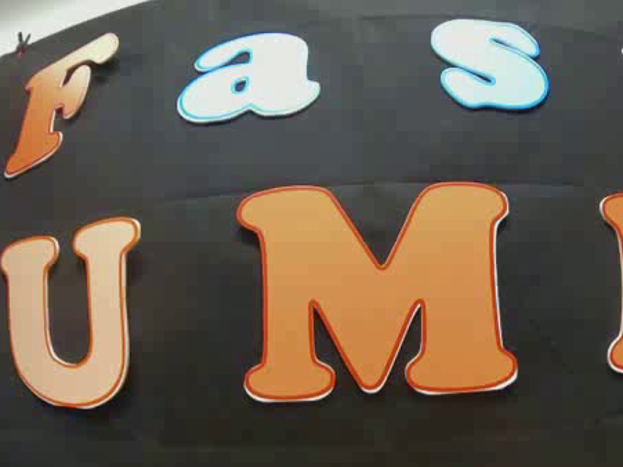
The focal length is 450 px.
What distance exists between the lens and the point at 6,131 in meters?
0.785

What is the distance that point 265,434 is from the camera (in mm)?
578

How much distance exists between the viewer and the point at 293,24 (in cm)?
76.3

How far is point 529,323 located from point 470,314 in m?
0.097

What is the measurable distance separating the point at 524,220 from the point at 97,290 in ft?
2.214

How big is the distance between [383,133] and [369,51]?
0.657 feet

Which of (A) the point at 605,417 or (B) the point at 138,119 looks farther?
(B) the point at 138,119

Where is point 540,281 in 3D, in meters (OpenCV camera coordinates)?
(0.341, 0.067, 0.593)

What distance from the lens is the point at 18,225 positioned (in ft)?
2.316

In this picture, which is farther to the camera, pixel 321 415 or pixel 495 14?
pixel 495 14

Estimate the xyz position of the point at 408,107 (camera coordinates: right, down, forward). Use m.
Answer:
(0.150, -0.239, 0.684)

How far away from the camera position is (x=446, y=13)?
74.5cm

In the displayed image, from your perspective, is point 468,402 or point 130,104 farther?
point 130,104

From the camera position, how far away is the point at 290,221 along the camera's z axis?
64.1 cm

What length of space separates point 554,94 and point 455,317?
49.3cm

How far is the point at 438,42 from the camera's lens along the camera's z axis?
27.90 inches

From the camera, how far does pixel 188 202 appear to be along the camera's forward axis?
26.55 inches

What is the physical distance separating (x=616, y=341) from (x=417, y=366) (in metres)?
0.319

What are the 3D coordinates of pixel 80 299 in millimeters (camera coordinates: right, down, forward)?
(-382, 103, 654)

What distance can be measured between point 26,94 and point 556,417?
126.3 centimetres

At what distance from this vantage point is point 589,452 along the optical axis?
1.664ft
